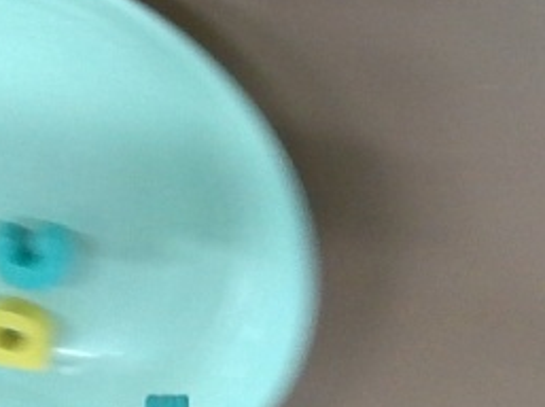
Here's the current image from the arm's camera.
> Camera-to-point at x=393, y=295 range? Write numbers in words.
Twenty-seven centimetres.
> distance camera the point at x=471, y=5
Write numbers in words.
Twenty-two centimetres.
> Farther one, the point at x=259, y=210 or the point at x=541, y=340?
The point at x=541, y=340.
> Where along the depth axis is the point at x=333, y=263, counting from the camera? Write numbers in words.
Twenty-six centimetres.
